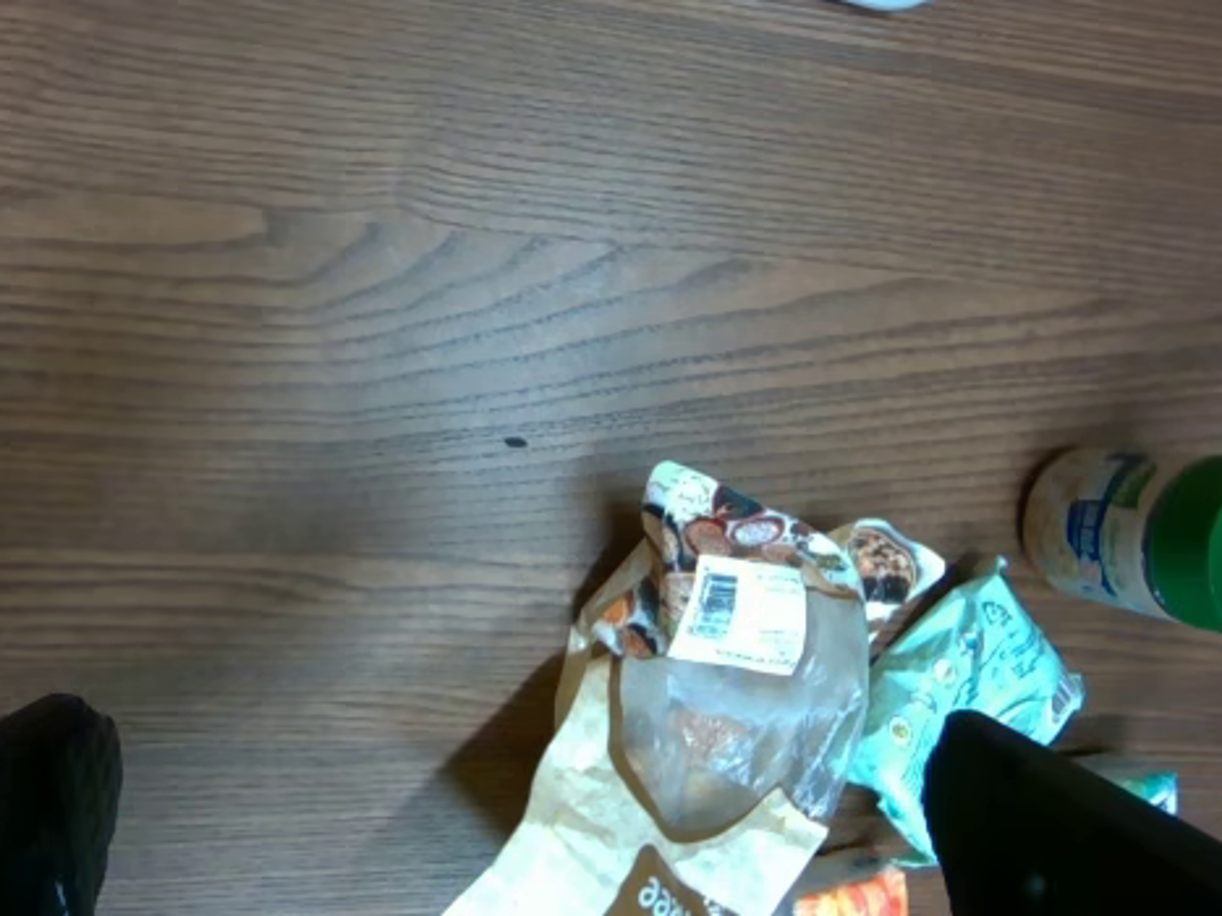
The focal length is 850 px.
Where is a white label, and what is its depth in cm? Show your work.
Position in the image: (741, 626)
Opposite edges: (733, 665), (749, 564)
Size in the image = √((749 - 733)² + (665 - 564)²) = 102 px
Physical size ≈ 3.6 cm
Depth = focal length · physical size / size in the image = 850 · 3.6 / 102 = 30.0 cm
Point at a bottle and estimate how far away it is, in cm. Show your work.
Position in the image: (1202, 540)
Opposite edges: (1177, 620), (1195, 458)
Size in the image = √((1195 - 1177)² + (620 - 458)²) = 163 px
Physical size ≈ 6.1 cm
Depth = focal length · physical size / size in the image = 850 · 6.1 / 163 = 31.8 cm
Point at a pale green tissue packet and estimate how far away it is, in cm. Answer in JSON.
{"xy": [974, 658], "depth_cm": 34.8}
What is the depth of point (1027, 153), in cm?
36.7
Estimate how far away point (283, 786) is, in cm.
31.4
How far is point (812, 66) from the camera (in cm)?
34.3
